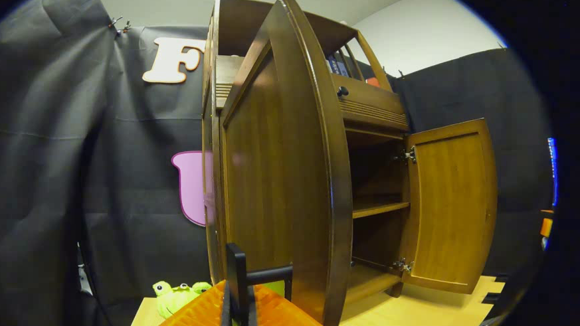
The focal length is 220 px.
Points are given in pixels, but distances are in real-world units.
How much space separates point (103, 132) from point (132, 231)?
33.6cm

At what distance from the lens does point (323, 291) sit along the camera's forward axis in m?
0.094

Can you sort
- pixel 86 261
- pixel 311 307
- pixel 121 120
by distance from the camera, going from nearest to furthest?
pixel 311 307, pixel 86 261, pixel 121 120

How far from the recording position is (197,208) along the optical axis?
551mm

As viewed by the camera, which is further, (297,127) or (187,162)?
(187,162)

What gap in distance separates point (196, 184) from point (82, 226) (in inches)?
13.91

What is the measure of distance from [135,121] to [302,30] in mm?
601

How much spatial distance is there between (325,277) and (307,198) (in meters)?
0.050

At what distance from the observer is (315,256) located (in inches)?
4.14

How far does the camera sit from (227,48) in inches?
23.81

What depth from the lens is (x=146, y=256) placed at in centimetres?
44.4

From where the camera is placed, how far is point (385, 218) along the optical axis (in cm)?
56.5

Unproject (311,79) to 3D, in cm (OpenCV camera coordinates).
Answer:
(1.5, -5.4, 11.4)

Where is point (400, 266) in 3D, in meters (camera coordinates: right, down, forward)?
(0.316, 0.289, 0.448)

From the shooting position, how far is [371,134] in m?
0.448

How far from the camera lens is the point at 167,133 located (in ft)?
1.803

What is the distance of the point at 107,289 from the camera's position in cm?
29.7

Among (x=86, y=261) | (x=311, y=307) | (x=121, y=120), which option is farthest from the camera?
(x=121, y=120)

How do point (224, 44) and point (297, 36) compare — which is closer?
point (297, 36)

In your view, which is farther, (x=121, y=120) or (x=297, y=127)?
(x=121, y=120)

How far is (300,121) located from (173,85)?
2.135 ft

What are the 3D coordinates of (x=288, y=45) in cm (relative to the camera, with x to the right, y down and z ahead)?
(0.4, -9.6, 13.2)

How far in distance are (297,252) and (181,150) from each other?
556 mm
